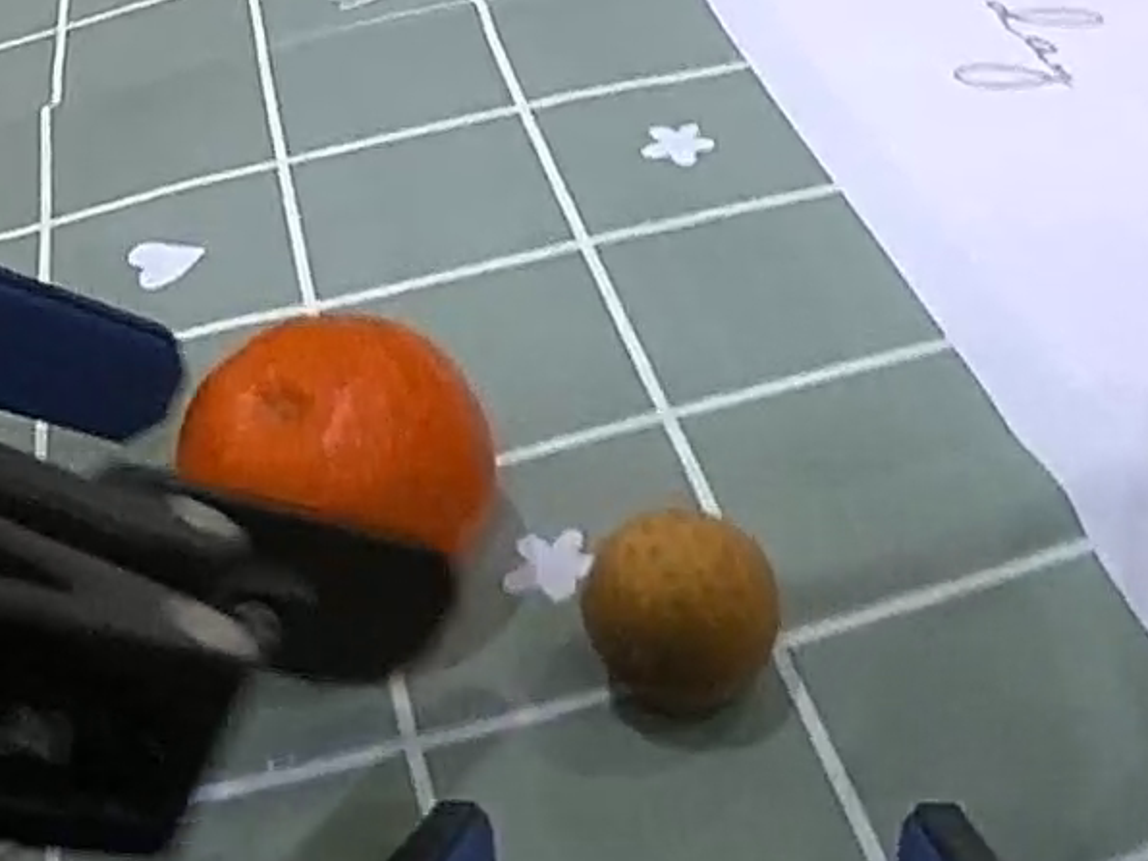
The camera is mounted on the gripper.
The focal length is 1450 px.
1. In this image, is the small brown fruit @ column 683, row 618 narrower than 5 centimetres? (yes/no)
yes
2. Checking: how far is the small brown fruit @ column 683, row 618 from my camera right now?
16.9 centimetres
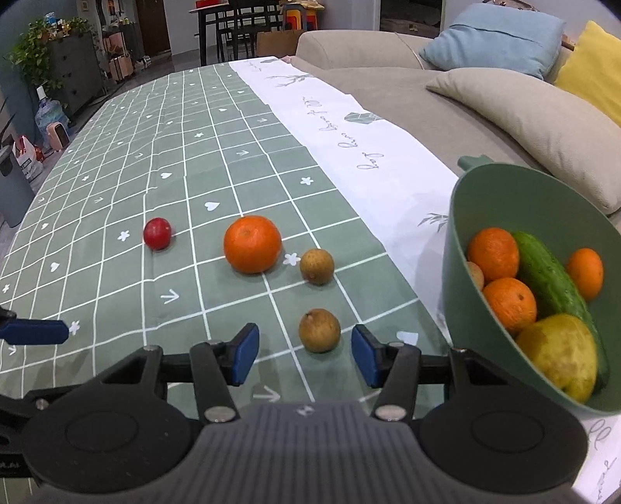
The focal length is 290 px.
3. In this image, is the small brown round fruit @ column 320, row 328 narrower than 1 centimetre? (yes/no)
no
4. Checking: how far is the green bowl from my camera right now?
18.4 centimetres
